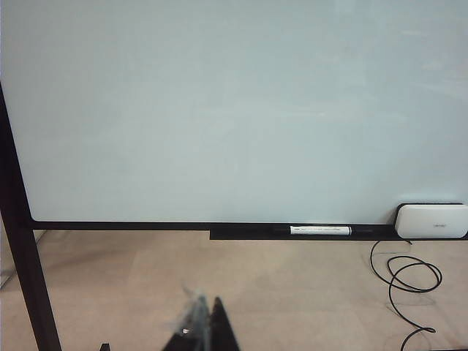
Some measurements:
[request] camera to the whiteboard located at x=259, y=111 distance pls
[meters]
[reply] 0.50 meters
[request] Is the whiteboard located at x=259, y=111 left or right of the gripper, and by how much in meters?
[reply] Right by 0.03 meters
